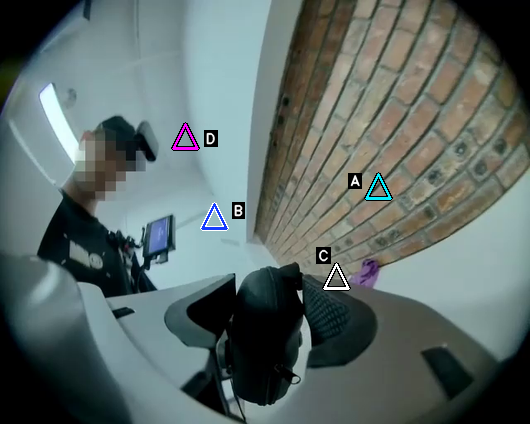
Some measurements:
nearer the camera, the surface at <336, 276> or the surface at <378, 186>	the surface at <378, 186>
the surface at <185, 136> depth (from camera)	155.1 cm
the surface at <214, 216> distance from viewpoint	163.2 cm
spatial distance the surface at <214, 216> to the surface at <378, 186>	171.5 cm
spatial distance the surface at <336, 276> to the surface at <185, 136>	247.3 cm
